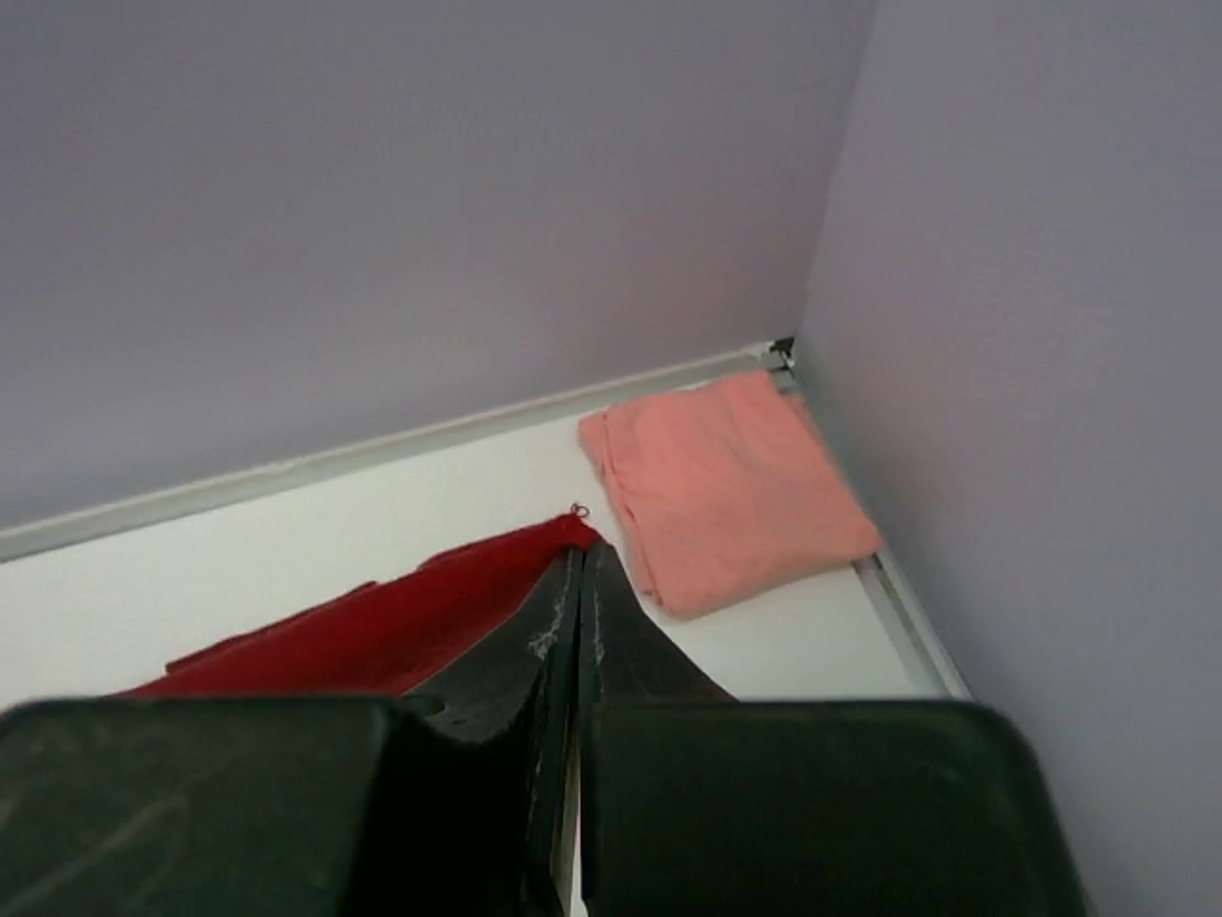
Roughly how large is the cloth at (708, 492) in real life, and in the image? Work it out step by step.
True span ≈ 19.9 cm
Endpoints: (621, 523), (825, 452)
Span in the image = √((825 − 621)² + (523 − 452)²) = 216 px
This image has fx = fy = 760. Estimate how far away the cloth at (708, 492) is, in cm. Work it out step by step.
Distance = focal length × true span / span in the image = 760 × 19.9 / 216 = 70.0 cm
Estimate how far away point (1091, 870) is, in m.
0.547
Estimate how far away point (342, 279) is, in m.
0.592
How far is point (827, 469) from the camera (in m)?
0.680
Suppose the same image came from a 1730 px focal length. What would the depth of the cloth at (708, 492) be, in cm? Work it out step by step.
Distance = focal length × true span / span in the image = 1730 × 19.9 / 216 = 159.4 cm
